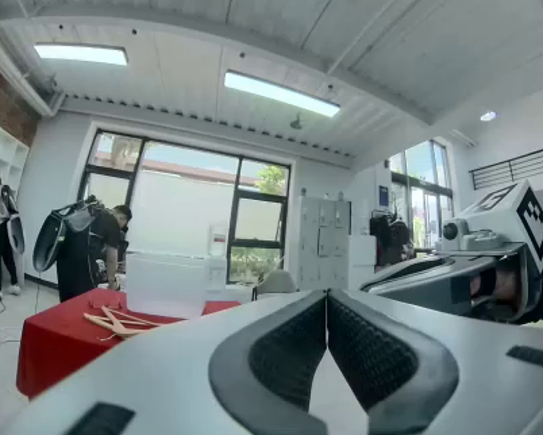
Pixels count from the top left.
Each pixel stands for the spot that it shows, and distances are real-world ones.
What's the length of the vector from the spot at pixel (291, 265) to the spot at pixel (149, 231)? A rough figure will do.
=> 2.4 m.
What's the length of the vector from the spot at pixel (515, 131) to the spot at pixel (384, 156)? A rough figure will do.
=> 5.6 m.
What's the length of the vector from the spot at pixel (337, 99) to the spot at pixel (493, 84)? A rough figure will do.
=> 1.9 m.
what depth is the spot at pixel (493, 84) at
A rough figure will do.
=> 1.0 m.
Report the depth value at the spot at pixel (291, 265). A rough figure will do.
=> 3.4 m.
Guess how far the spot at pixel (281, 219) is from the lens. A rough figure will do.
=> 4.0 m.
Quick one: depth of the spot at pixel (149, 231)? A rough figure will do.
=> 3.4 m.
